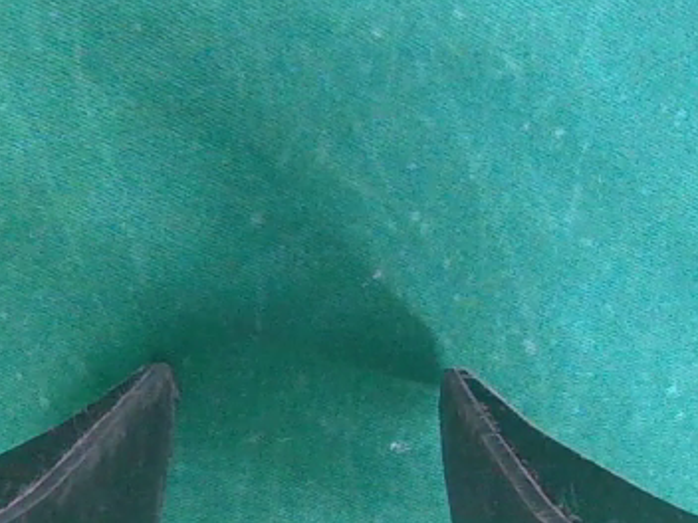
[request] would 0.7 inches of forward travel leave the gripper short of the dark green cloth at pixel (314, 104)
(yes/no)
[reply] Yes.
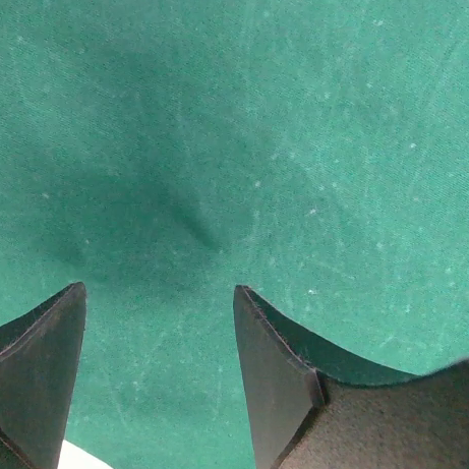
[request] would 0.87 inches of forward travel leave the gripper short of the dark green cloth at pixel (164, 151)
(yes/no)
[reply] Yes.
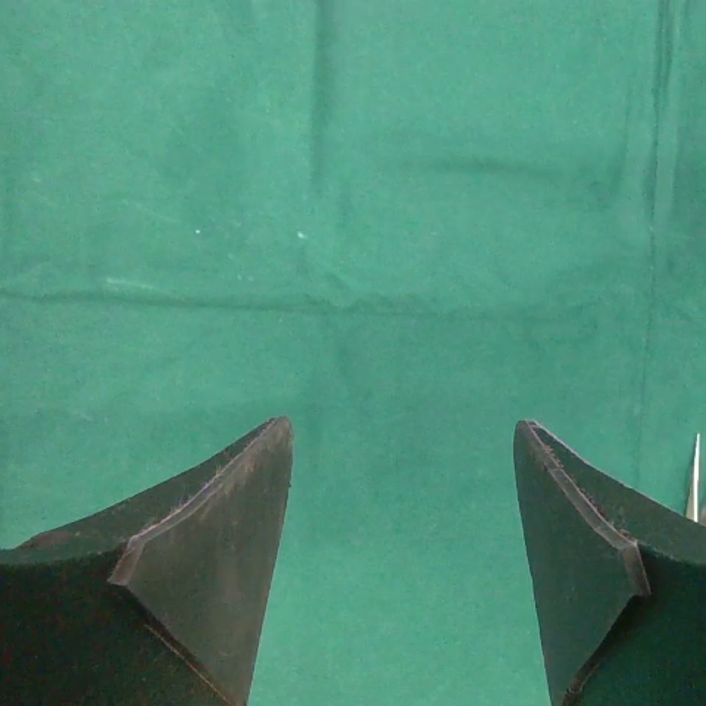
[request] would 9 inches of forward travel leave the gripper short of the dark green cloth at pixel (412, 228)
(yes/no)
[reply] No.
